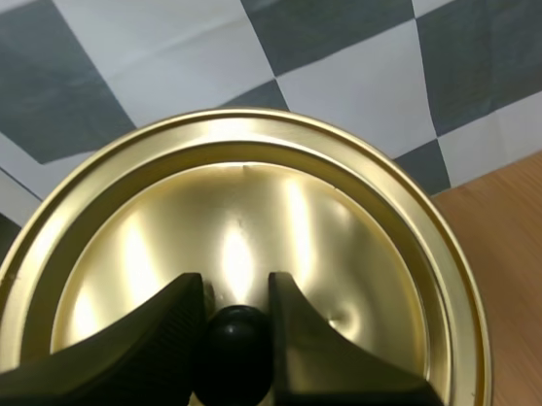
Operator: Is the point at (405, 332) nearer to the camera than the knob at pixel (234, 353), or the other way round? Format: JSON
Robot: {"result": "knob at pixel (234, 353)"}
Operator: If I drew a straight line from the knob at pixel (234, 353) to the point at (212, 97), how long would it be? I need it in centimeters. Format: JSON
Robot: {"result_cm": 33.6}
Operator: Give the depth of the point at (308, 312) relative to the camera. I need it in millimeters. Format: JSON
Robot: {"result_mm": 93}
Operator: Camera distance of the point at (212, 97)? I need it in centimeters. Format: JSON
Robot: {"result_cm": 40.6}
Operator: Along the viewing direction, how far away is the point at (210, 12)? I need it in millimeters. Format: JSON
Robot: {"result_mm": 354}
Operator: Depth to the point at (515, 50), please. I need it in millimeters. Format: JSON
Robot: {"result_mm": 415}
